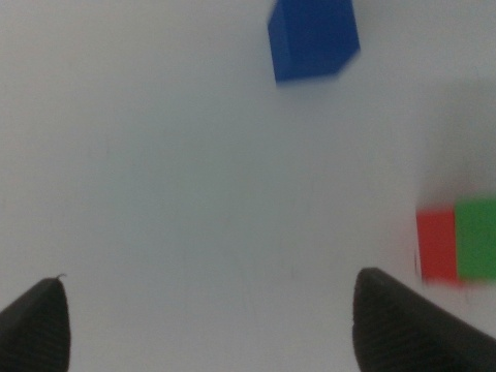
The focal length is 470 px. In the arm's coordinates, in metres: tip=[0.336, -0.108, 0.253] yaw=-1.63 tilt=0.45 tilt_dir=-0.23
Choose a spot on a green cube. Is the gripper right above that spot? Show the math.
Green cube: pixel (492, 217)
Going straight down, the gripper lands at: (181, 252)
Gap right in the image ≈ 0.179 m
Gap up in the image ≈ 0.020 m
Image right, in the arm's axes = (cos(yaw), sin(yaw)) = (cos(-1.63), sin(-1.63)) = (-0.059, -0.998)
Image up, in the arm's axes = (-sin(yaw), cos(yaw)) = (0.998, -0.059)
Move = gap right × image right + gap up × image up = 0.179 × (-0.059, -0.998) + 0.020 × (0.998, -0.059) = (0.009, -0.180) m
Target = tip + move = (0.336, -0.108) + (0.009, -0.180) = (0.345, -0.288) m
Distance to move = √(0.009² + (-0.180)²) = 0.180 m
Lined up (within 0.02 m)? 0.180 ≥ 0.02, so no
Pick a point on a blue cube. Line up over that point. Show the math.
Blue cube: pixel (313, 34)
Going straight down, the gripper lands at: (181, 252)
Gap right in the image ≈ 0.094 m
Gap up in the image ≈ 0.150 m
Image right, in the arm's axes = (cos(yaw), sin(yaw)) = (cos(-1.63), sin(-1.63)) = (-0.059, -0.998)
Image up, in the arm's axes = (-sin(yaw), cos(yaw)) = (0.998, -0.059)
Move = gap right × image right + gap up × image up = 0.094 × (-0.059, -0.998) + 0.150 × (0.998, -0.059) = (0.144, -0.103) m
Target = tip + move = (0.336, -0.108) + (0.144, -0.103) = (0.480, -0.211) m
Distance to move = √(0.144² + (-0.103)²) = 0.177 m
Already lined up (within 0.02 m)? 0.177 ≥ 0.02, so no
